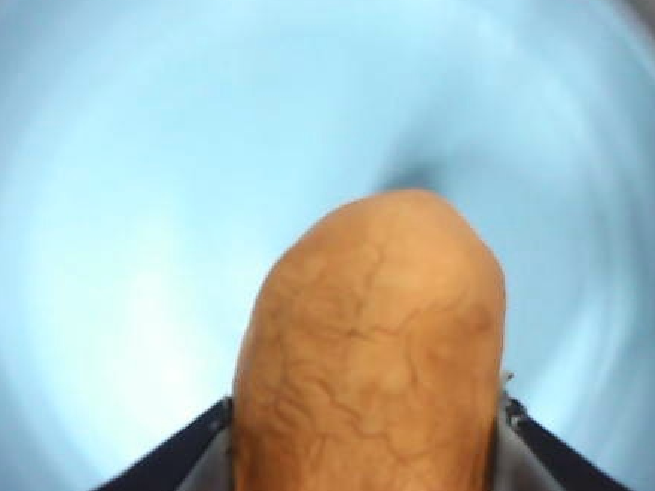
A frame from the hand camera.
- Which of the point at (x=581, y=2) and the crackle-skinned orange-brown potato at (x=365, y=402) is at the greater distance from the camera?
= point at (x=581, y=2)
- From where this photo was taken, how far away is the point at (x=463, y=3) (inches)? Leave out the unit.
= 6.5
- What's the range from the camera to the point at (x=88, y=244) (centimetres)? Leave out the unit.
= 18.4
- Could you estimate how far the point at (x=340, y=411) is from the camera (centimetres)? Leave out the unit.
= 10.2
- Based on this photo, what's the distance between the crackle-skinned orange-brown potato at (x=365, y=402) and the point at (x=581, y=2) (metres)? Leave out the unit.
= 0.107
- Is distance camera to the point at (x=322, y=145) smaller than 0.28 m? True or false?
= True
